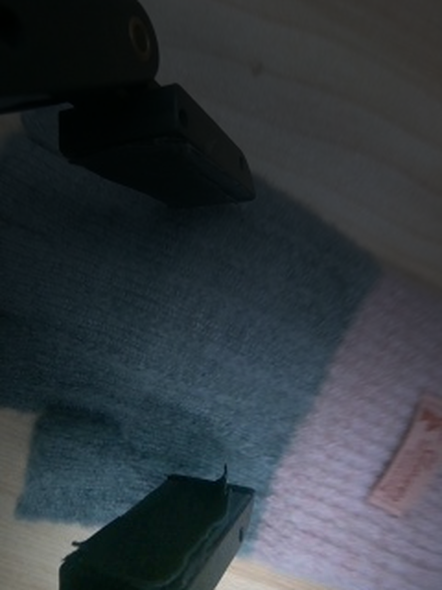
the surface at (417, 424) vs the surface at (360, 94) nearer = surface at (417, 424)
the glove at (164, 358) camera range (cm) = 10.6
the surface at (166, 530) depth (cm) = 7.7
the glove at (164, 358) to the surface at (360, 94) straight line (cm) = 10.4
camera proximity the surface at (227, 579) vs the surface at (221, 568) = surface at (221, 568)
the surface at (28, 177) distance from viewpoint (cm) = 10.6
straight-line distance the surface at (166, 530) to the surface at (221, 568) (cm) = 1.3
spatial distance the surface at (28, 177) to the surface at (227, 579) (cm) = 13.8
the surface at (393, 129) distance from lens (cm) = 13.4
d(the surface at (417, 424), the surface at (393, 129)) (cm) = 9.4
